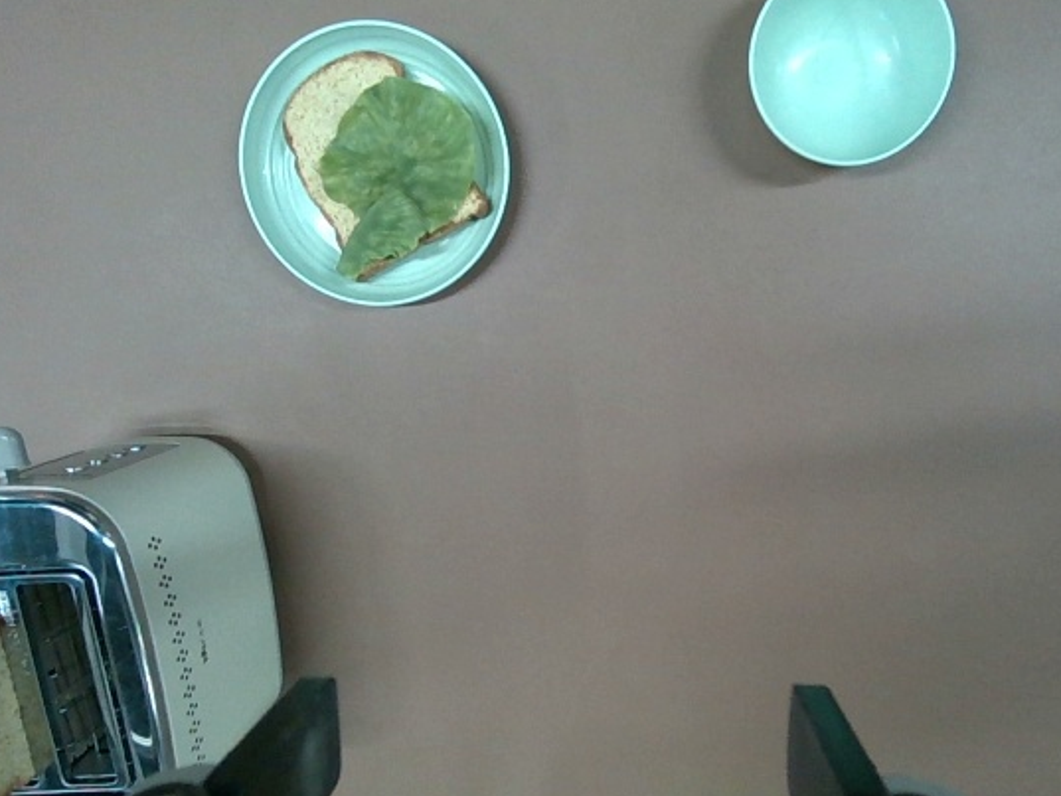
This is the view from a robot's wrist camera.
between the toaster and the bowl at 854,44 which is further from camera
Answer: The bowl.
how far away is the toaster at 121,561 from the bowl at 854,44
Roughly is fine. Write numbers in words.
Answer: Five hundred ninety-five millimetres.
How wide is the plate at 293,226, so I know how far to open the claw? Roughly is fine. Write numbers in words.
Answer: One hundred ninety-nine millimetres.
